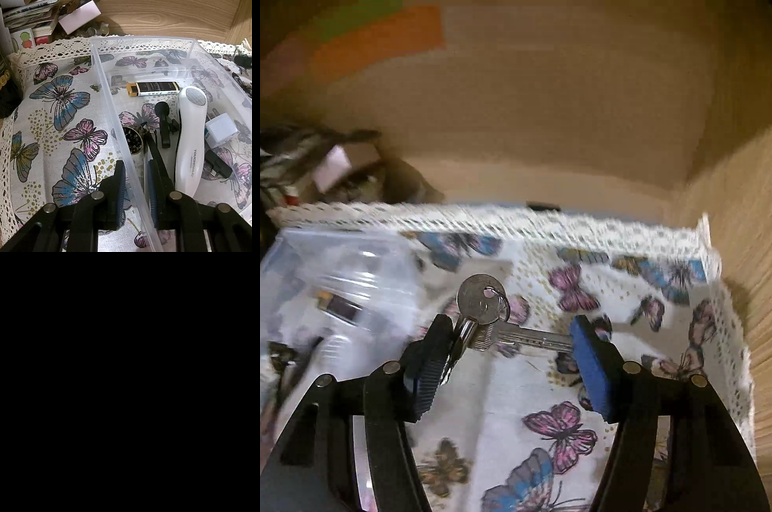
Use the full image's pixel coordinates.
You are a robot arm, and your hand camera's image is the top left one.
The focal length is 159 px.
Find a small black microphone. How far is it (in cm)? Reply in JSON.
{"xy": [164, 123], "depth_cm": 18.5}
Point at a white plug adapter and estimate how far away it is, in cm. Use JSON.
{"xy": [220, 131], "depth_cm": 16.9}
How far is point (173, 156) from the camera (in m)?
0.18
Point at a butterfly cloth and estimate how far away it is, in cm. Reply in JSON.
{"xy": [64, 123], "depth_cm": 18.4}
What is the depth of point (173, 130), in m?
0.19
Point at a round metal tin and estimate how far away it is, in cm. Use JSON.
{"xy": [133, 139], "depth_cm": 17.6}
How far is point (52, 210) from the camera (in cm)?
6.1
